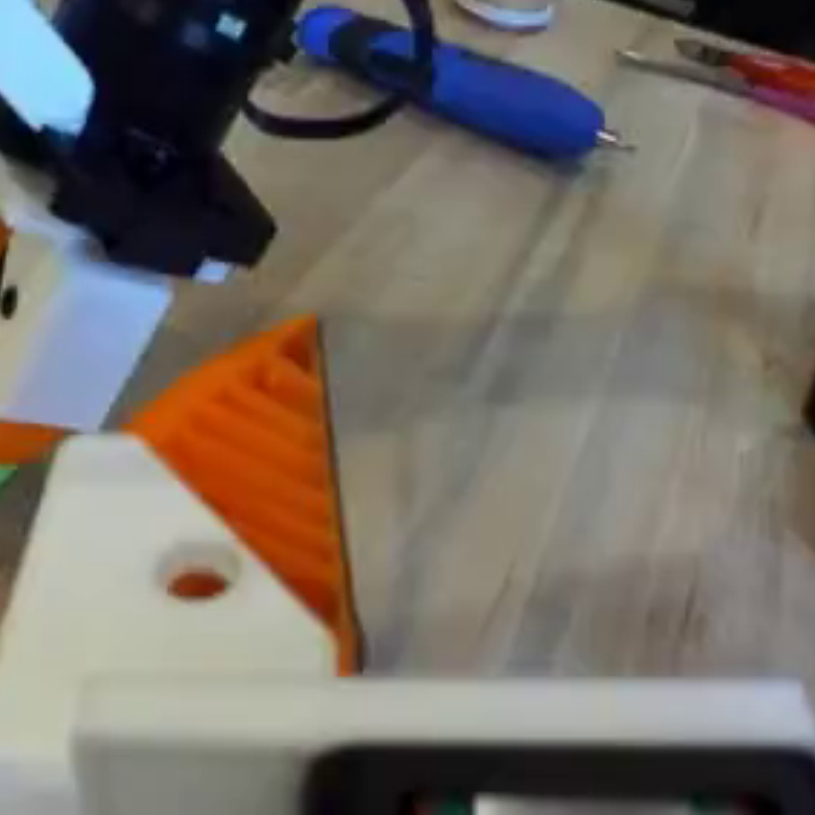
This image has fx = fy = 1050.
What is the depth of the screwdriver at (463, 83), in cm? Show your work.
Physical size ≈ 4.1 cm
Edges: (452, 118), (474, 53)
Size in pixels = √((474 − 452)² + (118 − 53)²) = 69 px
Depth = focal length × physical size / size in pixels = 1050 × 4.1 / 69 = 62.4 cm
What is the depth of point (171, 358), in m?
0.43
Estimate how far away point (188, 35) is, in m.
0.25
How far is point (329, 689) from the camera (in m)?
0.10
